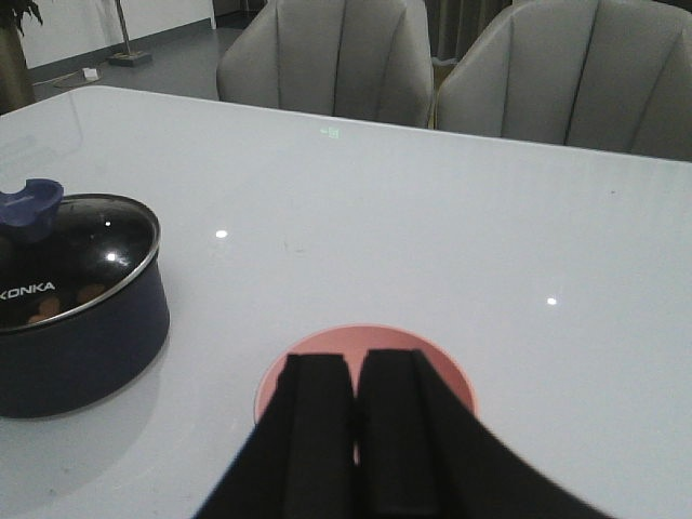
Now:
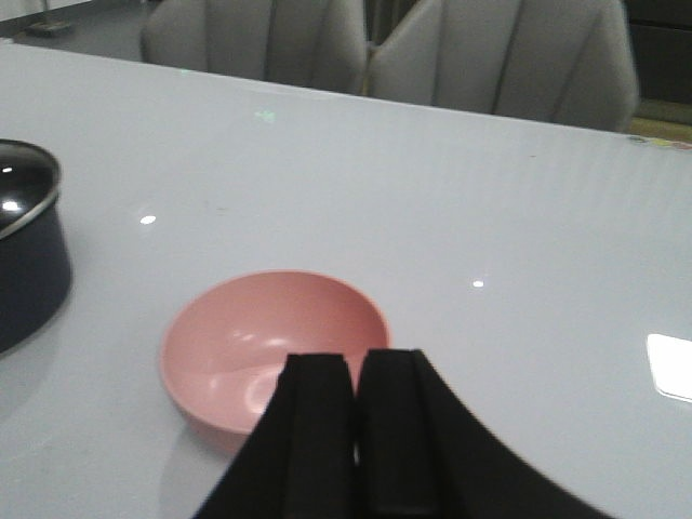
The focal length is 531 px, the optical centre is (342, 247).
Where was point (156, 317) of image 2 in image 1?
[244, 360]
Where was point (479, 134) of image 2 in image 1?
[552, 167]
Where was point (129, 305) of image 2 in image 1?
[220, 348]
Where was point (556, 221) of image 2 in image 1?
[636, 262]
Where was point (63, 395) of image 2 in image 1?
[166, 436]
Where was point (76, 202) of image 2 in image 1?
[169, 245]
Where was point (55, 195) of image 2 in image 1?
[155, 250]
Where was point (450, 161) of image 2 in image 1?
[522, 197]
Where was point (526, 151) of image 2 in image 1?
[601, 185]
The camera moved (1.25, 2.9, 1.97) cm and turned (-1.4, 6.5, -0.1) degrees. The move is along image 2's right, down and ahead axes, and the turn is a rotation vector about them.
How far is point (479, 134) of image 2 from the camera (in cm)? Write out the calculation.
In image 1: (552, 167)
Lens distortion: small
Without the rotation = (552, 167) rotated by (1.4, -6.5, 0.1) degrees = (486, 157)
Disparity in y = 157 - 134 = 23 px
Pixels from centre = 157 - 247 = -90 px
Depth = (focal length * move down - pixels from centre * move ahead) / disparity = (531 * 2.9 - (-90) * 1.97) / 23 = (1539.9 - (-177.3)) / 23 = 1717.2 / 23 = 74.7 cm
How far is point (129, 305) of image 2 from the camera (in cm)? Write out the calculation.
In image 1: (220, 348)
Lens distortion: small
Without the rotation = (220, 348) rotated by (1.4, -6.5, 0.1) degrees = (155, 337)
Disparity in y = 337 - 305 = 32 px
Pixels from centre = 337 - 247 = 90 px
Depth = (focal length * move down - pixels from centre * move ahead) / disparity = (531 * 2.9 - 90 * 1.97) / 32 = (1539.9 - 177.3) / 32 = 1362.6 / 32 = 42.6 cm
